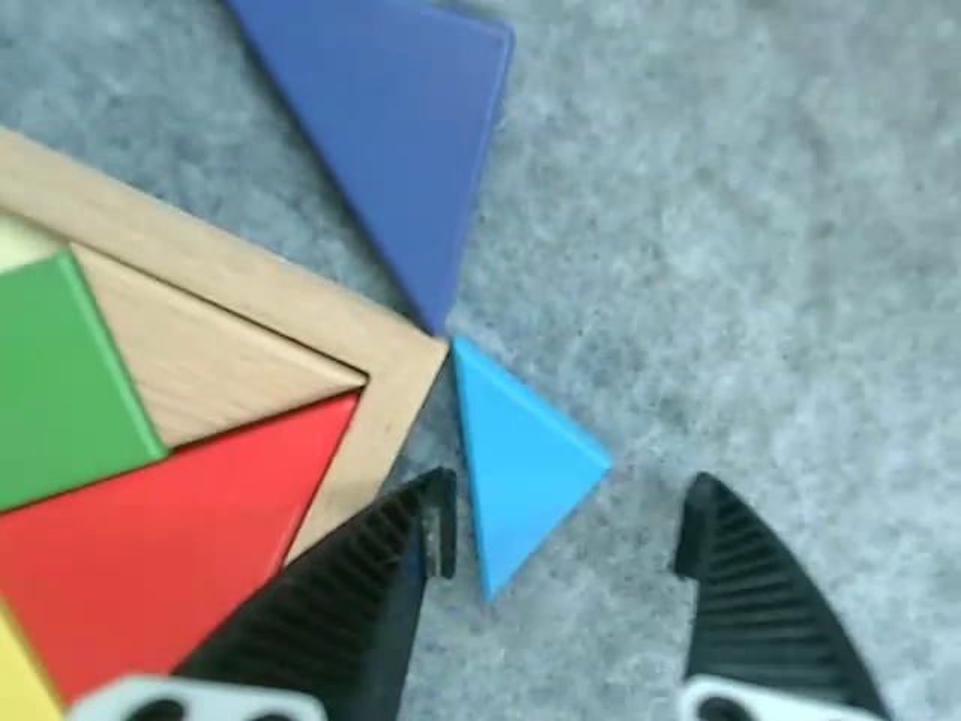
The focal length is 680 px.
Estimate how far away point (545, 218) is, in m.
0.114
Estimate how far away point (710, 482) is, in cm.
11.6
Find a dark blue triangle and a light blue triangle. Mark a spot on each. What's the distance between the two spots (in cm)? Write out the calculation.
Dark blue triangle: pixel (383, 120), depth: about 10.0 cm
Light blue triangle: pixel (518, 452), depth: about 11.4 cm
Difference in the image plane: about 5.5 cm
Depth difference = 11.4 - 10.0 = 1.4 cm
Straight-line distance = sqrt(difference in the image plane^2 + depth difference^2) = sqrt(5.5^2 + 1.4^2) = 5.7 cm
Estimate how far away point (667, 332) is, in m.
0.119
